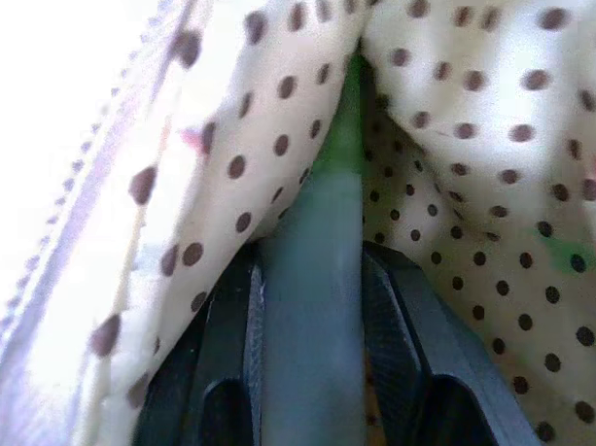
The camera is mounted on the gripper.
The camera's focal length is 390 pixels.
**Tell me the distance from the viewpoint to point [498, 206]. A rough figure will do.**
It's 8 centimeters away.

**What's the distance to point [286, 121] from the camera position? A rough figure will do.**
Maybe 7 centimeters.

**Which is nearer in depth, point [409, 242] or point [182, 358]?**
Point [182, 358], it seems.

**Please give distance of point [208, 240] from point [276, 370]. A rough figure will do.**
Estimated: 4 centimeters.

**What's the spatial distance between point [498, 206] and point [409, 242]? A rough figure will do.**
3 centimeters

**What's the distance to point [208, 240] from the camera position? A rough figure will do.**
Somewhere near 6 centimeters.

